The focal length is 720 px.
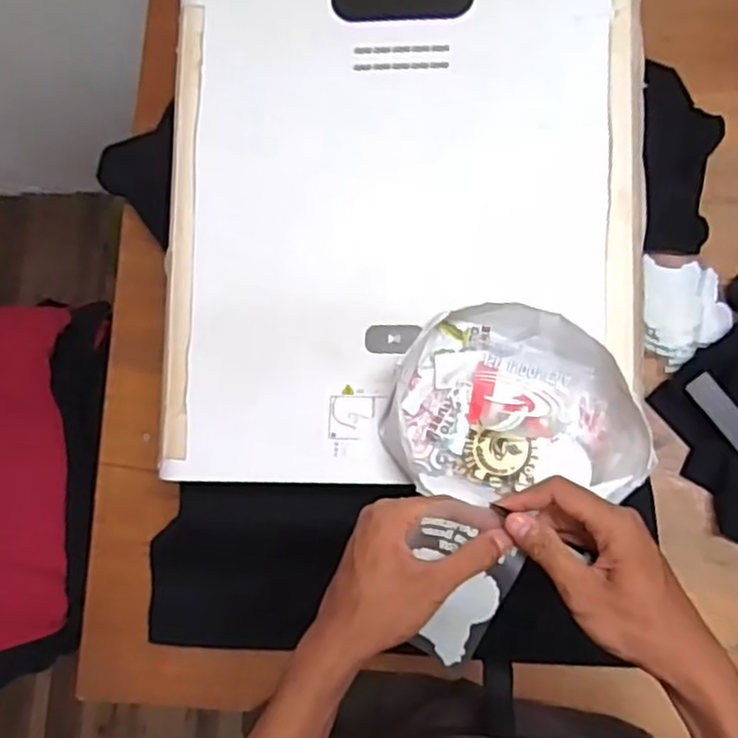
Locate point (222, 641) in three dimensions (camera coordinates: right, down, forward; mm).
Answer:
(-150, 281, 718)

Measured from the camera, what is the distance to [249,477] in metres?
0.605

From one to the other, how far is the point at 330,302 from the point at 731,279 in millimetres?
426

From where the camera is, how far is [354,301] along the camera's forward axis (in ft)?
2.027

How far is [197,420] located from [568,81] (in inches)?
16.70

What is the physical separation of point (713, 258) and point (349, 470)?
0.456 m

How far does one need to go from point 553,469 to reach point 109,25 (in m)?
1.826

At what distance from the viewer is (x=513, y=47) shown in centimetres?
64.6

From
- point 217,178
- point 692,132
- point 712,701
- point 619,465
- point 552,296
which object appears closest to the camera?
point 712,701

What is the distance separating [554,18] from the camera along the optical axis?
0.644m

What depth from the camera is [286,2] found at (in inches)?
26.79

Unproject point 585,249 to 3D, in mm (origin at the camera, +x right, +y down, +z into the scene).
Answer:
(180, -96, 603)

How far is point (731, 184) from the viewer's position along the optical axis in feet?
2.525

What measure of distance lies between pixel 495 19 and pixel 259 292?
0.310 m

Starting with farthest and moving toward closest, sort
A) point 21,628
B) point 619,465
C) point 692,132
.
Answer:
point 21,628
point 692,132
point 619,465

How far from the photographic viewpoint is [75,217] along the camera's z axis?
74.18 inches

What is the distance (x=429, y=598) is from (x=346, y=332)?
258 millimetres

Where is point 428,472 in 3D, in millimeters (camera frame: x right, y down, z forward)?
(47, 82, 552)

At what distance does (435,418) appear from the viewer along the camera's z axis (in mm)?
579

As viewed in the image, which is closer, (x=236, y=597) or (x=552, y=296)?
(x=552, y=296)

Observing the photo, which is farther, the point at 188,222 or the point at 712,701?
the point at 188,222

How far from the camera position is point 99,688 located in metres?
0.718

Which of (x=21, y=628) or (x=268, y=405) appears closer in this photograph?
(x=268, y=405)
